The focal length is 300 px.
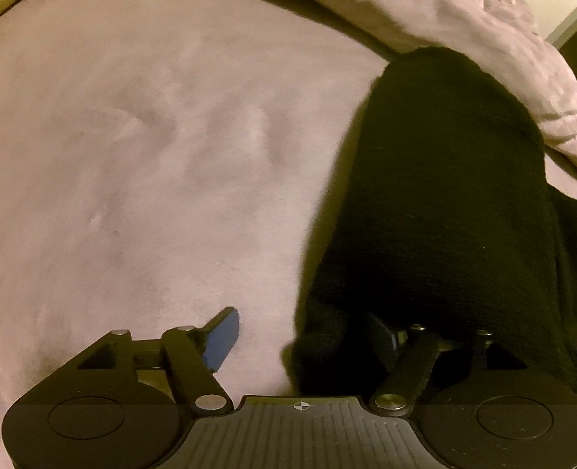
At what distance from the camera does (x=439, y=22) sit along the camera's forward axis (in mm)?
275

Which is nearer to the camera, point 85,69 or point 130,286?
point 130,286

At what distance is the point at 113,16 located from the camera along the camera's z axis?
0.769 ft

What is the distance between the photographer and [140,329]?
0.141 m

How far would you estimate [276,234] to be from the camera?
186 millimetres

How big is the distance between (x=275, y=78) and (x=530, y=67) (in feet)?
1.196

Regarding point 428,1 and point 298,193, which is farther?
point 428,1

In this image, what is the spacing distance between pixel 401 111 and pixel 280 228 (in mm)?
119

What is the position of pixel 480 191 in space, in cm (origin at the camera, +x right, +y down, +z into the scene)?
(11.0, -2.6, 15.0)

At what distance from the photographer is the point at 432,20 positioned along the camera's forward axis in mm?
276

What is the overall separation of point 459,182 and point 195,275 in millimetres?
159

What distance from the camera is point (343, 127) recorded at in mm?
242

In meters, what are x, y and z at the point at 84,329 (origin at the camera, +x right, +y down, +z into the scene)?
(-0.110, 0.050, 0.131)

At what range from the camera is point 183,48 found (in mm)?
235

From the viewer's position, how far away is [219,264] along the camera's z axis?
169 mm

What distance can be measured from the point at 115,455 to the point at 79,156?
19.5cm

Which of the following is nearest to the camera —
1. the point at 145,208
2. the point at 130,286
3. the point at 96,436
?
the point at 96,436

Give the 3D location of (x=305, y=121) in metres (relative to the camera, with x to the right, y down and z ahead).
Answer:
(0.013, -0.090, 0.233)

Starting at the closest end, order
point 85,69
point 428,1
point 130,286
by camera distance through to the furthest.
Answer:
point 130,286, point 85,69, point 428,1

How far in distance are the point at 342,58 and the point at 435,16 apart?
0.146 m

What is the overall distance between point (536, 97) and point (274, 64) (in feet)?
1.236

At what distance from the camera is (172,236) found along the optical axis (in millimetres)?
167

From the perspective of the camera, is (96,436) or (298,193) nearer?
(96,436)
